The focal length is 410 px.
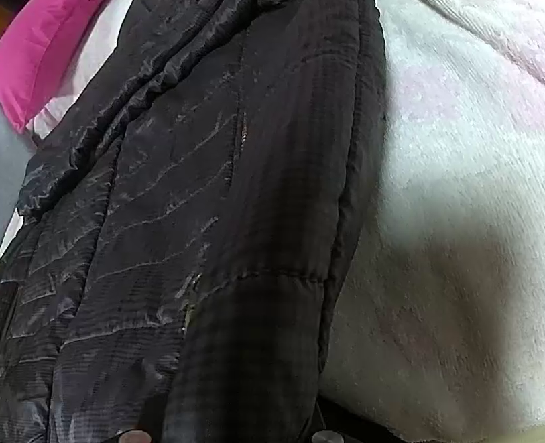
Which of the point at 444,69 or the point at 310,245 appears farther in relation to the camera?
the point at 444,69

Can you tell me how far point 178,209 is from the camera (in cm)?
23.5

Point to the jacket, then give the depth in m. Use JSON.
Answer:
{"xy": [191, 196], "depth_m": 0.231}

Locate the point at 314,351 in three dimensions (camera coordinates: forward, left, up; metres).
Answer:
(0.095, -0.010, -0.031)

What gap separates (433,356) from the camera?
0.13 metres

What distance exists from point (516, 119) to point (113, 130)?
343 mm

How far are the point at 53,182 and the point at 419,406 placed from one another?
0.43 meters

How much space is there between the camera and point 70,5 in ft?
1.97

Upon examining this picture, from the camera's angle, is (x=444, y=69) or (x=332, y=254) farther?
(x=444, y=69)

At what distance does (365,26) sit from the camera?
18.2 cm

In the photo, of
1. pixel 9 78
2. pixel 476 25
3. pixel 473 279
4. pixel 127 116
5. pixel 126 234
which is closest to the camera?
pixel 473 279

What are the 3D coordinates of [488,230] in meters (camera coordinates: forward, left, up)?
(0.136, -0.079, -0.002)

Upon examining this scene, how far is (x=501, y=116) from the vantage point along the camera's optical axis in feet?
0.48

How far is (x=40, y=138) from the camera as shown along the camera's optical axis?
0.81 meters

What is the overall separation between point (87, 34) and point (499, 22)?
74.4cm

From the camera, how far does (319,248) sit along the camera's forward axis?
0.11 m

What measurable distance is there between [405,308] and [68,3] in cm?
74.2

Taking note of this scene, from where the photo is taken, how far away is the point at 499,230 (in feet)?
0.44
